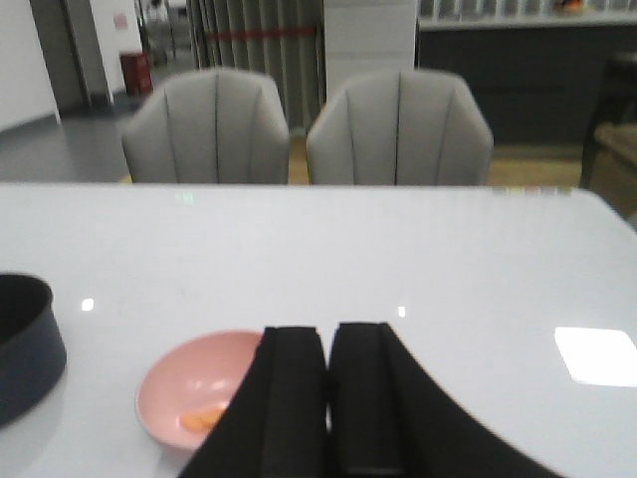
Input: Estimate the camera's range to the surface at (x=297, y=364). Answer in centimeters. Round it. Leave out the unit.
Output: 10
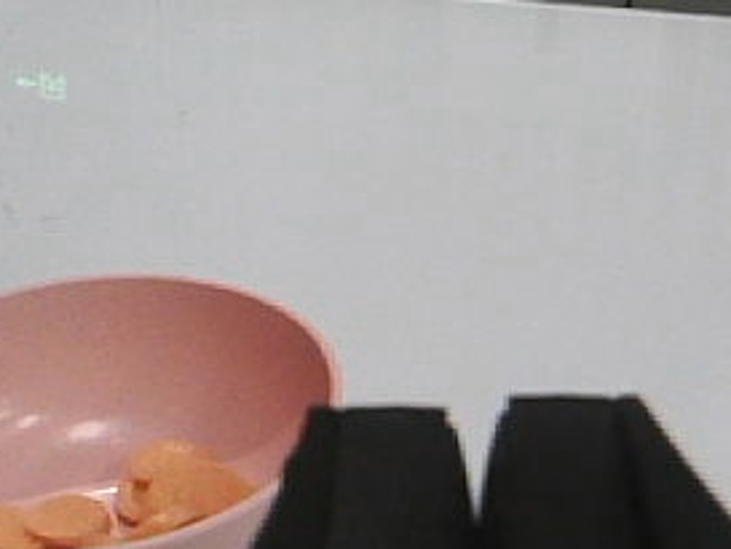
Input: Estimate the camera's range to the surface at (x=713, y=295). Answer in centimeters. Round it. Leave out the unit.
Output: 55
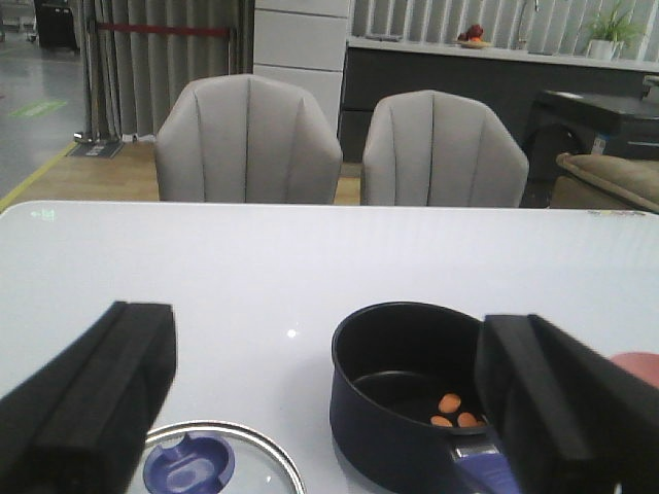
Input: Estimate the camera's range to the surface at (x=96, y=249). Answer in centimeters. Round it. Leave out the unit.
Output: 74
